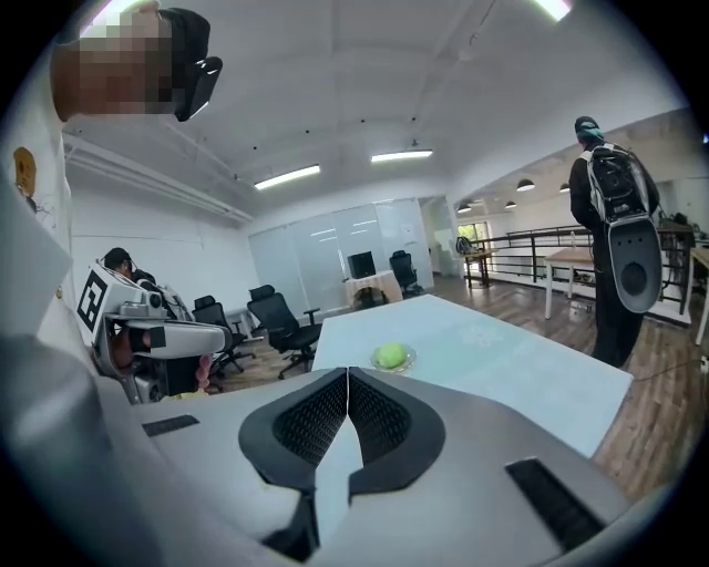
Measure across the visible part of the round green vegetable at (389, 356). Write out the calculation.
Actual size ≈ 10.1 cm
Edges: (376, 356), (406, 356)
Size in pixels = 406 - 376 = 30 px
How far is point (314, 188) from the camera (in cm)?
370.4
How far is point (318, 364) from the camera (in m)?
0.63
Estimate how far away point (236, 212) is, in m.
2.93
